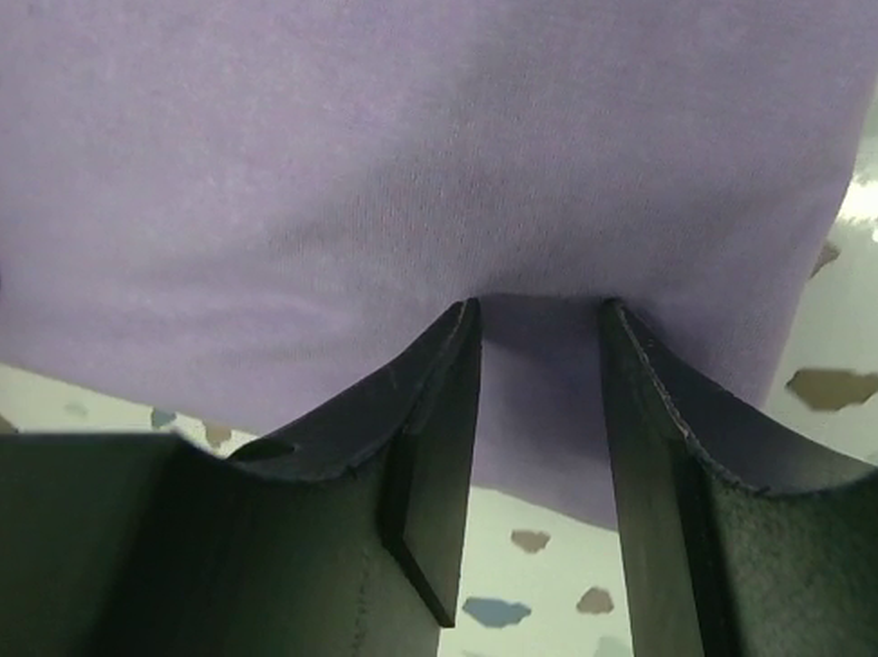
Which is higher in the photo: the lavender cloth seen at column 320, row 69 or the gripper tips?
the lavender cloth seen at column 320, row 69
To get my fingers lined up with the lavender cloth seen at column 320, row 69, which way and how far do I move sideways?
left by 4.4 cm
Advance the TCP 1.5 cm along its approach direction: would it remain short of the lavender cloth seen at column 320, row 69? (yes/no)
yes
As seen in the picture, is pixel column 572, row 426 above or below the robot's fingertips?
below
